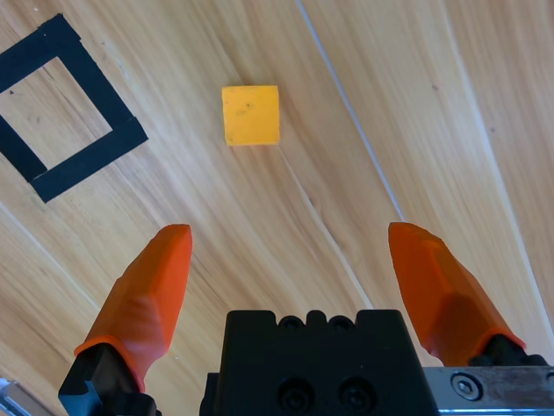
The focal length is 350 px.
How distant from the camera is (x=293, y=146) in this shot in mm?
291

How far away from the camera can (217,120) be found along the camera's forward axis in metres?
0.28

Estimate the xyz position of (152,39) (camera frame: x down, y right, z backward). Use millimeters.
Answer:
(-125, -92, -256)

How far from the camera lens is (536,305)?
37.1 centimetres

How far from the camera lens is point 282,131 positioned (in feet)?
0.94

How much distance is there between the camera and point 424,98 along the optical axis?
29.2cm

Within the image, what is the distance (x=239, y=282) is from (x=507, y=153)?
0.28 metres

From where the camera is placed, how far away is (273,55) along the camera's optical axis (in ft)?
0.88

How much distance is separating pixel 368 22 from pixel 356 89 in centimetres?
5.0

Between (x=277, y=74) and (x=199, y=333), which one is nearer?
(x=277, y=74)

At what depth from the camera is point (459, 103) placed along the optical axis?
29.7 cm

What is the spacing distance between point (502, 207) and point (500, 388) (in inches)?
12.22

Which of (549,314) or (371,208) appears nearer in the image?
(371,208)

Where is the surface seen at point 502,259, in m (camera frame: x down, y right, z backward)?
(0.053, 0.232, -0.348)

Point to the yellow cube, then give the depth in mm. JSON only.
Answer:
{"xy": [251, 114], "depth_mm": 242}

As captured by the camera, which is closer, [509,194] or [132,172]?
[132,172]

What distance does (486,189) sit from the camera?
0.32 metres

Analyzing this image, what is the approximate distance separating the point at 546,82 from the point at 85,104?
1.266ft
